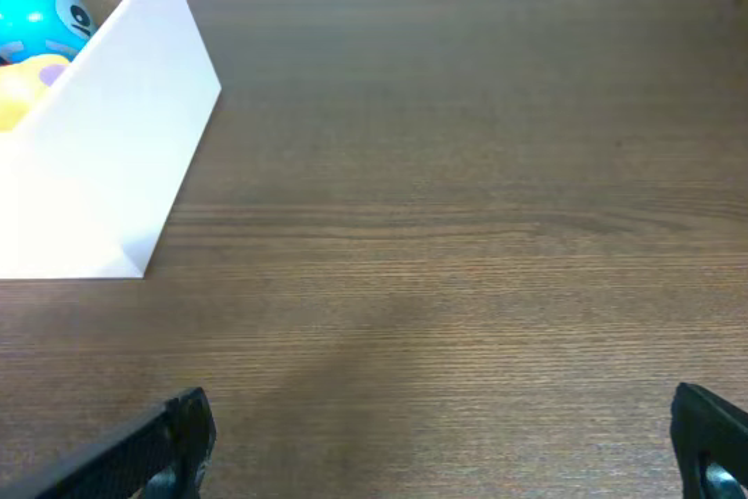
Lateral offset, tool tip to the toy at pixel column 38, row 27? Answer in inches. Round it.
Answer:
Roughly 10 inches left for the toy at pixel column 38, row 27.
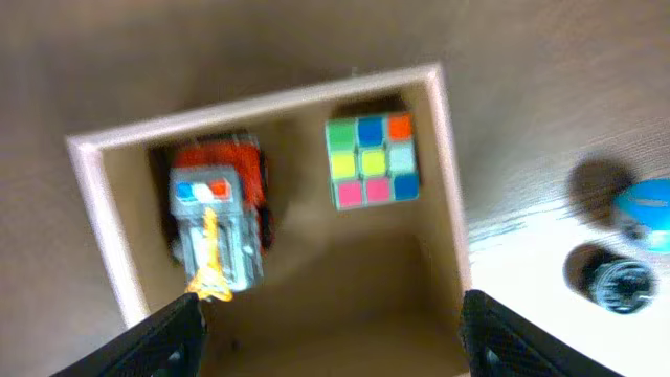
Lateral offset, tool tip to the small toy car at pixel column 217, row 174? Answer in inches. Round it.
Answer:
Roughly 3 inches left for the small toy car at pixel column 217, row 174.
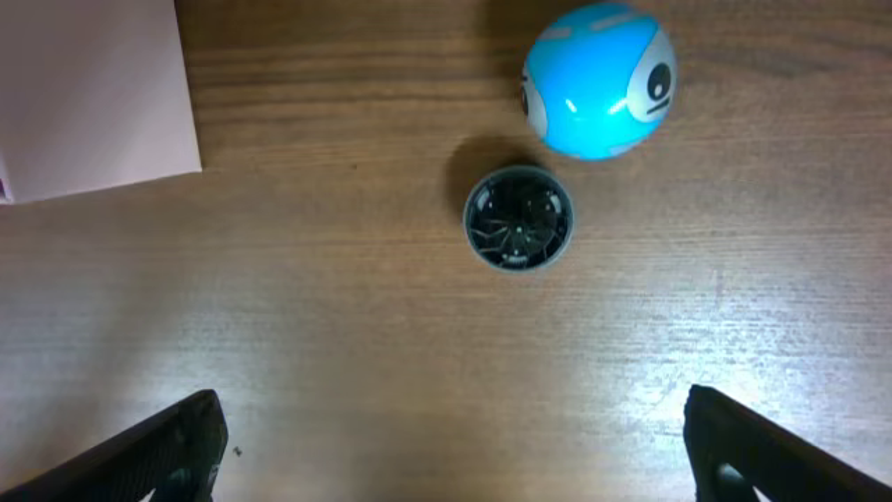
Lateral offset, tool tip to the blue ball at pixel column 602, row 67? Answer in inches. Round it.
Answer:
Roughly 2 inches right for the blue ball at pixel column 602, row 67.
